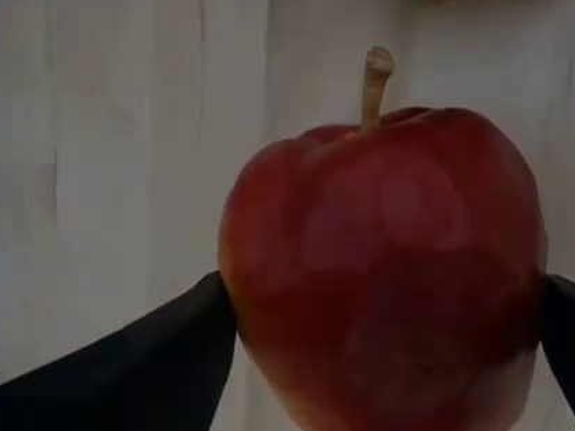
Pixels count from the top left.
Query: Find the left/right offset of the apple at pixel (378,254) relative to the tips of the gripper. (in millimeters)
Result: left 5 mm
